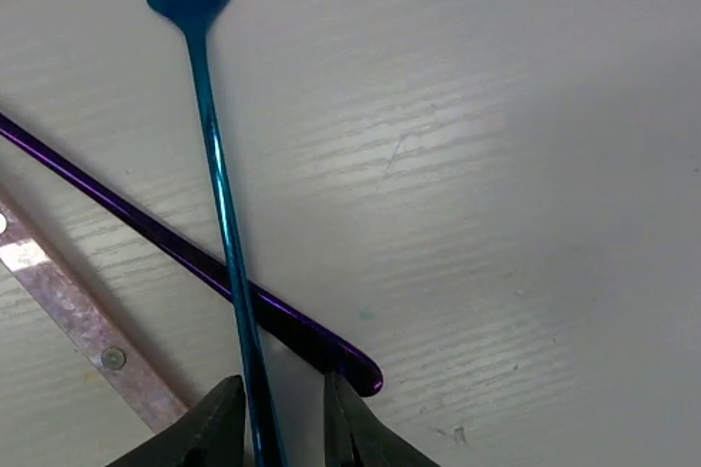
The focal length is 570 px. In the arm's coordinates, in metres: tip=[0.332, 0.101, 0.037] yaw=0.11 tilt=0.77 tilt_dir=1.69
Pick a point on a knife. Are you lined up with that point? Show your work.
Knife: at (32, 262)
Spot straight below the gripper: (286, 376)
Offset right in the picture ~ -0.068 m
Offset up in the picture ~ 0.034 m
Picture right, in the arm's axes = (cos(yaw), sin(yaw)) = (cos(0.11), sin(0.11)) = (0.994, 0.110)
Picture up, in the arm's axes = (-sin(yaw), cos(yaw)) = (-0.110, 0.994)
Move = offset right * picture right + offset up * picture up = -0.068 * (0.994, 0.110) + 0.034 * (-0.110, 0.994) = (-0.071, 0.026) m
Target = tip + move = (0.332, 0.101) + (-0.071, 0.026) = (0.261, 0.127) m
Distance to move = sqrt((-0.071)**2 + 0.026**2) = 0.076 m
Lined up (within 0.02 m)? 0.076 >= 0.02, so no
